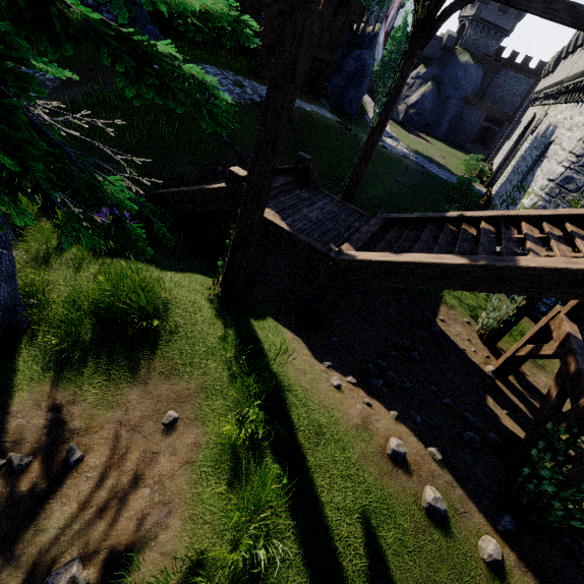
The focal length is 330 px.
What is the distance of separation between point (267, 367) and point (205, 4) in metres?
4.48

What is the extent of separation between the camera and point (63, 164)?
2696 millimetres

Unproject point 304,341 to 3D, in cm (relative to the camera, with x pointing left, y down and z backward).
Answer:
(-26, 96, -646)

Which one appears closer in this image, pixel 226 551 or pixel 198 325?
pixel 226 551

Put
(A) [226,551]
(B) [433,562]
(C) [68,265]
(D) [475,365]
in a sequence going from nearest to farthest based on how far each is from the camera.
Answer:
(A) [226,551], (B) [433,562], (C) [68,265], (D) [475,365]

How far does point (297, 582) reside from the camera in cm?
359

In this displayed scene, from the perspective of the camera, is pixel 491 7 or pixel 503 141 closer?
pixel 503 141

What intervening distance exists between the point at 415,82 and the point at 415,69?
384cm

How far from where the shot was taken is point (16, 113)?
2.09 m

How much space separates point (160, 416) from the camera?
15.3 feet

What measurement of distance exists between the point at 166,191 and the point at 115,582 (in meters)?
6.93

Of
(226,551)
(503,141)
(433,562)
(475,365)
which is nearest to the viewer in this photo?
(226,551)

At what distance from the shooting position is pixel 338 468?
444 cm

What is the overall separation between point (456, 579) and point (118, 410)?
492 cm

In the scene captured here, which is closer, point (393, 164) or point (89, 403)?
point (89, 403)

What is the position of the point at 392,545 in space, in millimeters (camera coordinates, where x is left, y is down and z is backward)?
(-1230, 3093, -4073)

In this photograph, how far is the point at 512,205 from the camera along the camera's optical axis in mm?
15182

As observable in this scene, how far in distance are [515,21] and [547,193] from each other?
156 feet

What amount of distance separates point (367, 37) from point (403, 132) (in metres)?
11.0

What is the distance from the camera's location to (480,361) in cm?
937

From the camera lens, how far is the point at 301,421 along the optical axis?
477cm

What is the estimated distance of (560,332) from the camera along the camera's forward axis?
23.5 feet

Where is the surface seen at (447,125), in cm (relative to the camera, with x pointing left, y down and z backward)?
(-2184, -2343, -4415)
